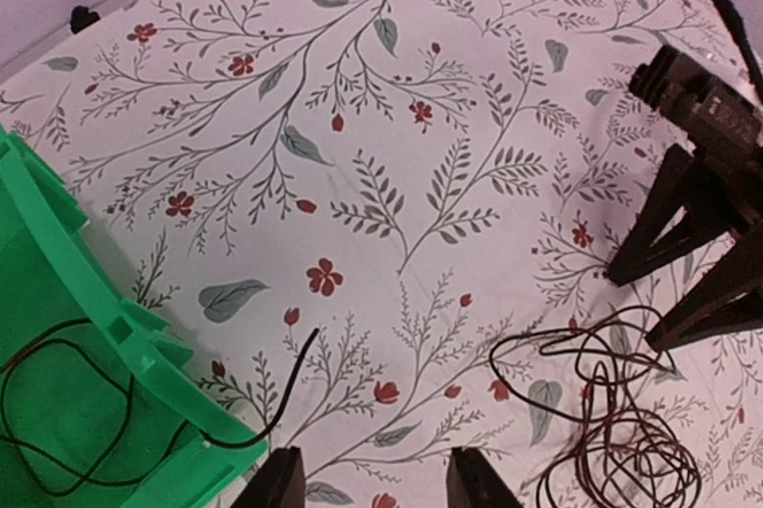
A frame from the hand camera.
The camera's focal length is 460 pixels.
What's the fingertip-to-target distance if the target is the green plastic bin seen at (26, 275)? 20.5 centimeters
